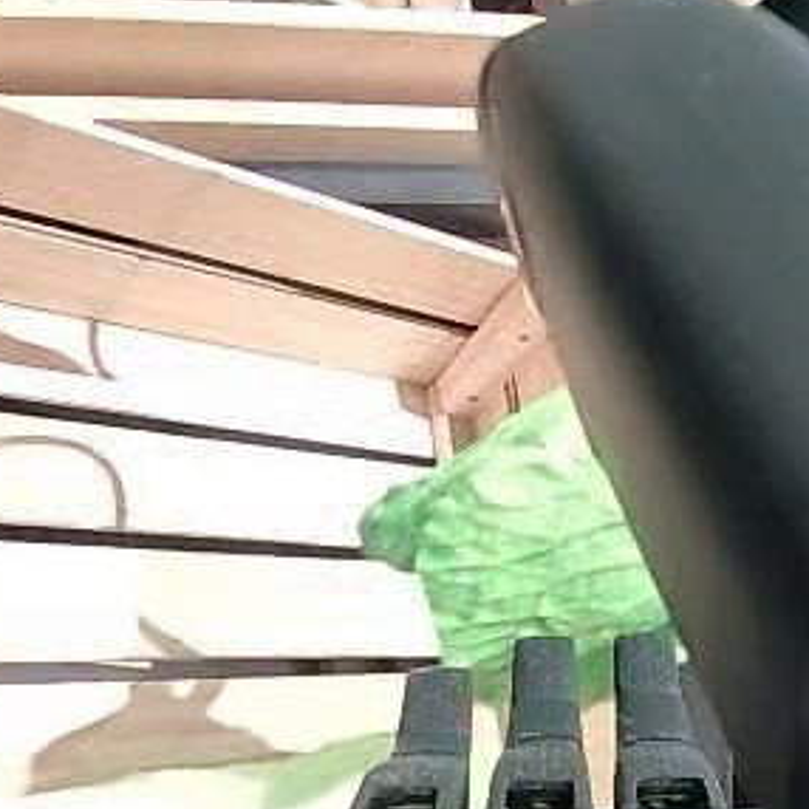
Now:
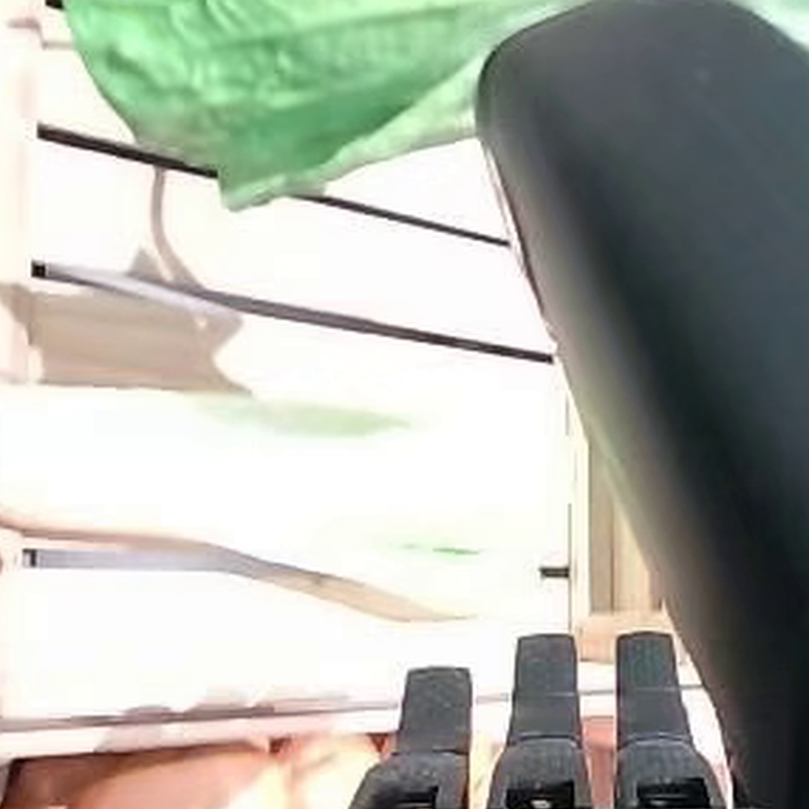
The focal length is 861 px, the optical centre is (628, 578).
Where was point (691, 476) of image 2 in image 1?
on the gripper
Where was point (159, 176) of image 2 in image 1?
out of view
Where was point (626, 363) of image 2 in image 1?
on the gripper
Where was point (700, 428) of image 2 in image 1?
on the gripper
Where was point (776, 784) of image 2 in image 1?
on the gripper
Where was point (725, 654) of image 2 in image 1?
on the gripper
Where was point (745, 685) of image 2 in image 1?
on the gripper
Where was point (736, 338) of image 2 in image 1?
on the gripper
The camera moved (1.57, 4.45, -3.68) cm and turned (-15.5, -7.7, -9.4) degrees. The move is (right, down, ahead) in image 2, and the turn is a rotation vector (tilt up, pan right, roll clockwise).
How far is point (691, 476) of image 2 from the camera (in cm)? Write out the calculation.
In image 1: it moves with the camera, so can't triangulate
Estimated depth: about 6.5 cm
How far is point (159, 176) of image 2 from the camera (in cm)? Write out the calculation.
In image 1: out of view, so can't triangulate
Estimated depth: about 46.0 cm
